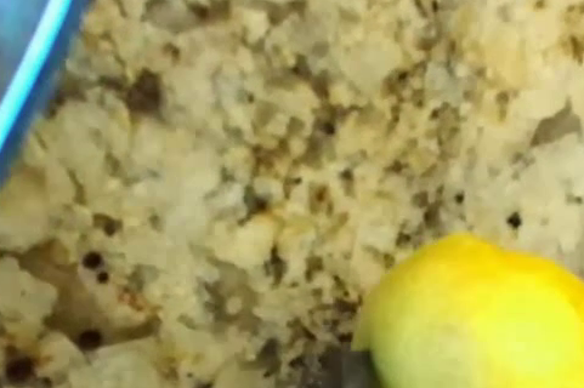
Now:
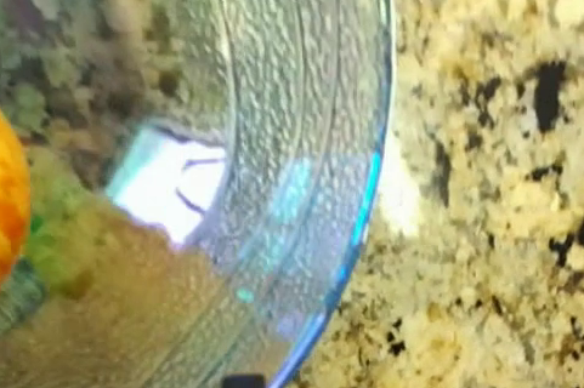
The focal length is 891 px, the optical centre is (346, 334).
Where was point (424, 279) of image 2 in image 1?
out of view
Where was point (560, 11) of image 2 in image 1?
out of view
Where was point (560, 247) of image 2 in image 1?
out of view
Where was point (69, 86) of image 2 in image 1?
out of view
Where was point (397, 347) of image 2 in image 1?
out of view
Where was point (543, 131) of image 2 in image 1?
out of view
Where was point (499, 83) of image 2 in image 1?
out of view
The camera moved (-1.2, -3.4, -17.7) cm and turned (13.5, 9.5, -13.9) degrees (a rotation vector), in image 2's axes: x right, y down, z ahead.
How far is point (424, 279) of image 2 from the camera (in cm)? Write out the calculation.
Match in image 1: out of view, so can't triangulate
Estimated depth ~ 39.1 cm
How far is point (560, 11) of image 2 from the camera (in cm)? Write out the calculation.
Match in image 1: out of view, so can't triangulate
Estimated depth ~ 40.1 cm
